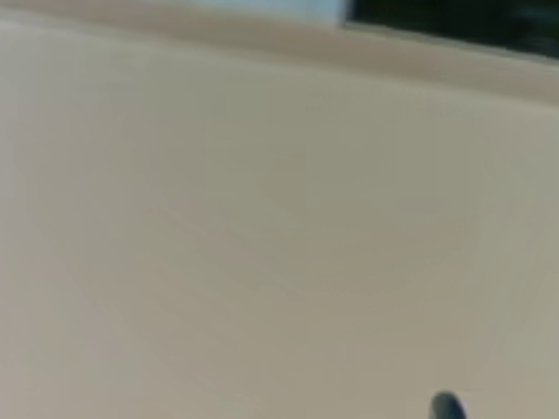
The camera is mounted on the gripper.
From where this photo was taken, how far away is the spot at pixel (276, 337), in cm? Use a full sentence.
The distance from the camera to the spot at pixel (276, 337) is 62.5 cm.

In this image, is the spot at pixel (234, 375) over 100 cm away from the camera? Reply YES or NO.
NO

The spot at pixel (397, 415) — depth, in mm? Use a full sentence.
The depth of the spot at pixel (397, 415) is 621 mm.

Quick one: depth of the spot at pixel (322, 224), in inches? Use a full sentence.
Relative to the camera, the spot at pixel (322, 224) sits at a depth of 24.5 in.

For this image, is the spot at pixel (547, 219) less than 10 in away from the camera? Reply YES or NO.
NO

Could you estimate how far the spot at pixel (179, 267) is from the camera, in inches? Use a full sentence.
Measured from the camera, the spot at pixel (179, 267) is 24.8 in away.

